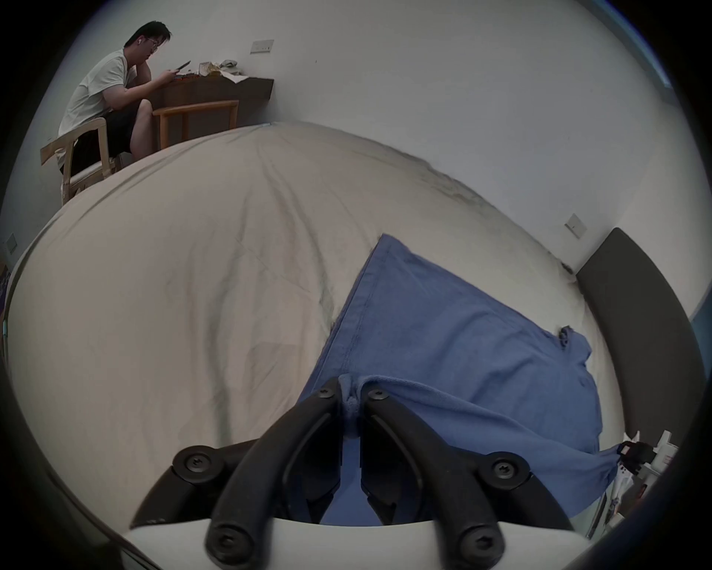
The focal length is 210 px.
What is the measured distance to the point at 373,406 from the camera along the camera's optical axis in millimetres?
75

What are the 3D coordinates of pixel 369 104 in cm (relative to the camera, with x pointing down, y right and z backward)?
(-92.4, 6.5, -81.2)

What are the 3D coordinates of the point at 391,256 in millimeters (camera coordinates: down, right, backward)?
(-43, 50, -299)

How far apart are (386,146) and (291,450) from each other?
3.867 ft

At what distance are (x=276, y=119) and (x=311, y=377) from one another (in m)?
1.44

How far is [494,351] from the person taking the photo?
9.41 inches

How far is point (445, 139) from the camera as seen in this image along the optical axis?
2.691 ft

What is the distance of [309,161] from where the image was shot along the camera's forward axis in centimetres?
48.1

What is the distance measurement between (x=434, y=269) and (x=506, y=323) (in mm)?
154

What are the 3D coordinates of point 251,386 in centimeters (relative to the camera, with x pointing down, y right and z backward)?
(7.8, -8.2, -14.0)

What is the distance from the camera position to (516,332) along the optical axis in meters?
0.28

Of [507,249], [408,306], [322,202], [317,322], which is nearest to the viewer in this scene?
[317,322]

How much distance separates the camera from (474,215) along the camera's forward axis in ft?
2.10

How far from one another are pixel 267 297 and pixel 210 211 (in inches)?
7.20

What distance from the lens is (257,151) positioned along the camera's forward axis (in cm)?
45.3

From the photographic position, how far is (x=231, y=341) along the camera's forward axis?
0.516ft

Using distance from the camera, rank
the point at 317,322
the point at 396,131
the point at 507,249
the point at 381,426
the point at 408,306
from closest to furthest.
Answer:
the point at 381,426
the point at 317,322
the point at 408,306
the point at 507,249
the point at 396,131

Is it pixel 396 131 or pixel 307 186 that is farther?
pixel 396 131

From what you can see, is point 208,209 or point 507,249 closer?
point 208,209

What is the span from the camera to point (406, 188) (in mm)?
556

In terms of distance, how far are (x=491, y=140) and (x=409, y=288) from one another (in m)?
1.04

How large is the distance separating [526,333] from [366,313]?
0.988ft

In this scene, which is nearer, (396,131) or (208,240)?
(208,240)
